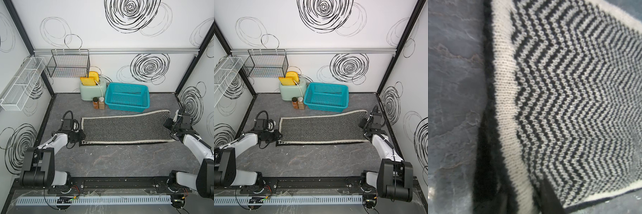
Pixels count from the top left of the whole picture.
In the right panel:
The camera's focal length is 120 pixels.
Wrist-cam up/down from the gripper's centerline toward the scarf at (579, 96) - Up.
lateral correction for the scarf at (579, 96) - Right.
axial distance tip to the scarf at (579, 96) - 0.062 m.
